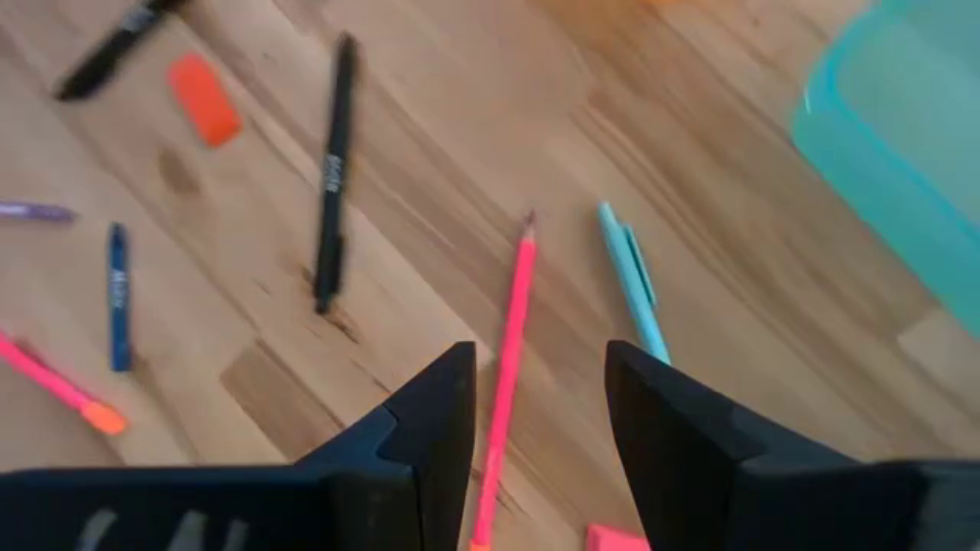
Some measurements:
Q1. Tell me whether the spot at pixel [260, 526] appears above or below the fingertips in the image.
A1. below

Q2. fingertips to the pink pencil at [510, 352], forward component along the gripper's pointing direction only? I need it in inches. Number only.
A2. 4.7

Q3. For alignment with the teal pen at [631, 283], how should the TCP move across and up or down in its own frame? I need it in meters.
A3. right 0.050 and down 0.027

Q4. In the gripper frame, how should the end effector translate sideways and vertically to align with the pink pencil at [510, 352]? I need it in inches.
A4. left 0.2 and down 2.6

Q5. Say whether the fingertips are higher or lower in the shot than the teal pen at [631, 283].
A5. lower

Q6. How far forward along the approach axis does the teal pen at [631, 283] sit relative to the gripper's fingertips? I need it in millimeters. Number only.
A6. 116

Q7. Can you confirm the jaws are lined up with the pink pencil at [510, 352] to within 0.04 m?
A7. no

